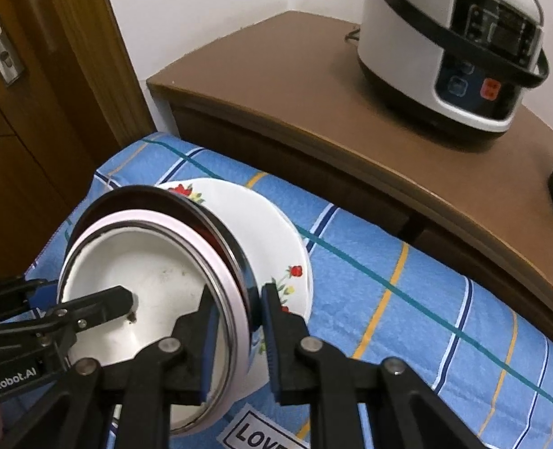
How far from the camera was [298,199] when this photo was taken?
262 millimetres

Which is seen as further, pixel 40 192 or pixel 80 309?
pixel 40 192

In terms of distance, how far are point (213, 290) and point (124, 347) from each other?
0.094m

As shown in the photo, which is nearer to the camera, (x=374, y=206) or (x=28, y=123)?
(x=374, y=206)

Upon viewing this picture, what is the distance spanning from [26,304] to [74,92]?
0.314 m

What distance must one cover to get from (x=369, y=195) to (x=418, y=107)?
10.3cm

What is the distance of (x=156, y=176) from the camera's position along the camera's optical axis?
27.2 cm

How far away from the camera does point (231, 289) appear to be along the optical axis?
101mm

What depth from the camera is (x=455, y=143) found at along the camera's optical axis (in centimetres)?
25.1

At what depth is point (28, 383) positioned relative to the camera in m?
0.061

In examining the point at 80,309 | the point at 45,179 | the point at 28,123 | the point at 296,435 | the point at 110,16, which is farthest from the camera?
the point at 45,179

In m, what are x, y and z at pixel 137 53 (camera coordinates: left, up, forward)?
(0.171, 0.223, 0.272)

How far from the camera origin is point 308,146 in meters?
0.259

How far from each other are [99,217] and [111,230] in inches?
0.92

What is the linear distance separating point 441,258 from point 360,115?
170mm

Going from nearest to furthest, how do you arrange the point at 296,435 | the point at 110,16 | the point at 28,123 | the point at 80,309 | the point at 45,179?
the point at 80,309
the point at 296,435
the point at 110,16
the point at 28,123
the point at 45,179

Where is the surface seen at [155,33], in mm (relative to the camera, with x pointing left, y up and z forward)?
(151, 257, 276)

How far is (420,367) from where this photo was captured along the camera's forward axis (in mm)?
179

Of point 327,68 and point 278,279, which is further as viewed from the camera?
point 327,68

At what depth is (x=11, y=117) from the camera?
0.909 feet

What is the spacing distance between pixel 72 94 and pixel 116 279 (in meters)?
0.333

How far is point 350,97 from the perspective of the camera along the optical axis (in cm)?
28.2

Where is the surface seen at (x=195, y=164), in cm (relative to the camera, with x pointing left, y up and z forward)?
(8.6, 6.4, 28.1)
